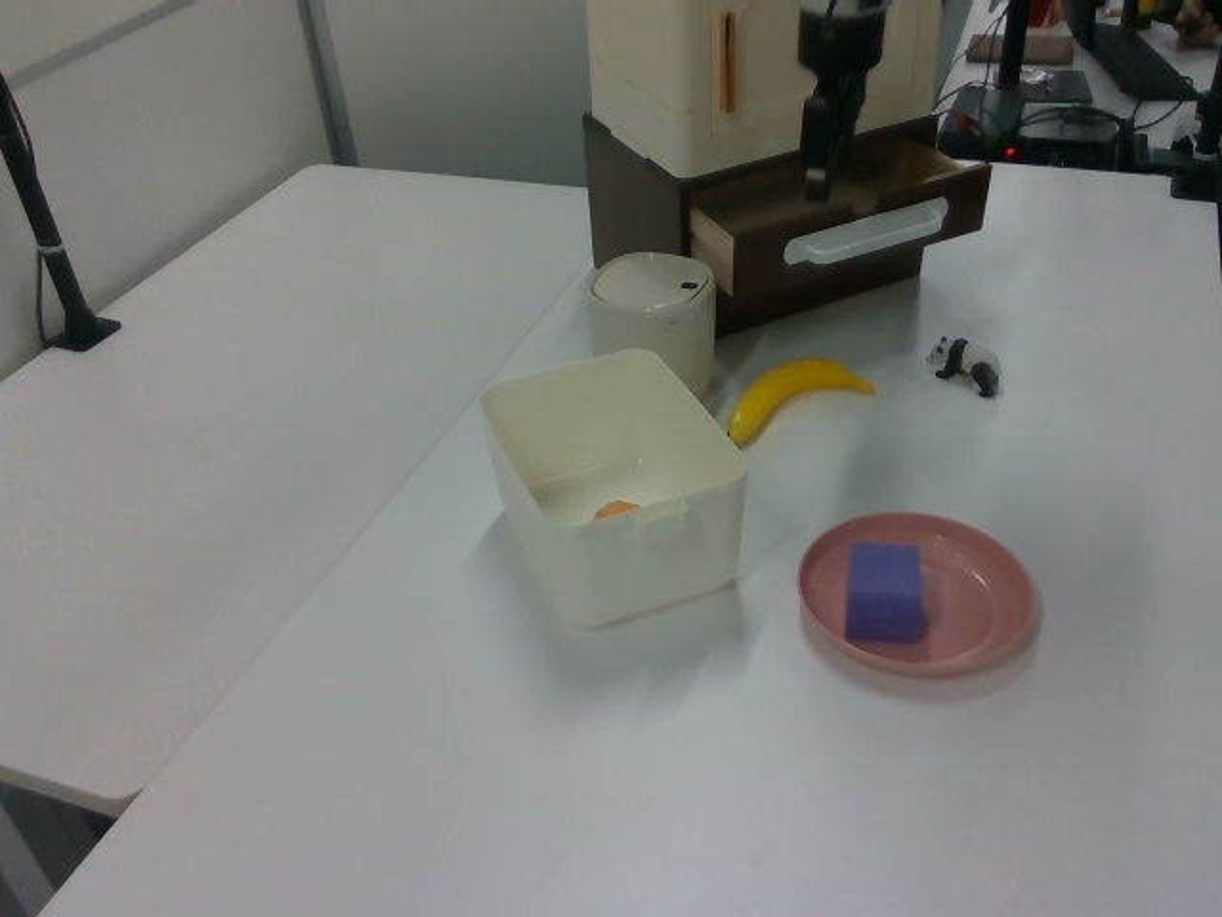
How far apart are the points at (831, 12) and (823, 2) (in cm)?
1.0
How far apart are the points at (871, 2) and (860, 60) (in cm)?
5.4
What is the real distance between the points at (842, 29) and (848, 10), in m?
0.020
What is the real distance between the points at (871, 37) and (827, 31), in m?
0.039
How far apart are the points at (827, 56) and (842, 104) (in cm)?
5.4
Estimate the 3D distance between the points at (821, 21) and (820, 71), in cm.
4.1
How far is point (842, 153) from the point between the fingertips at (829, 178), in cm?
4.4
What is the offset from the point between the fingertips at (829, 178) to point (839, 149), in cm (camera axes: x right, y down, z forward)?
1.4, -3.4, 2.5
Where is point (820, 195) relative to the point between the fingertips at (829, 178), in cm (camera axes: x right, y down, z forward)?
-1.8, 2.7, -4.7
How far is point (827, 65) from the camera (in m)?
1.016
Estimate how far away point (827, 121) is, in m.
1.015
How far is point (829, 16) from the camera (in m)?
0.996
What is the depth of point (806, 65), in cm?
103.1
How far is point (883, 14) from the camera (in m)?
1.013
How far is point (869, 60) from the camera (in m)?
1.017
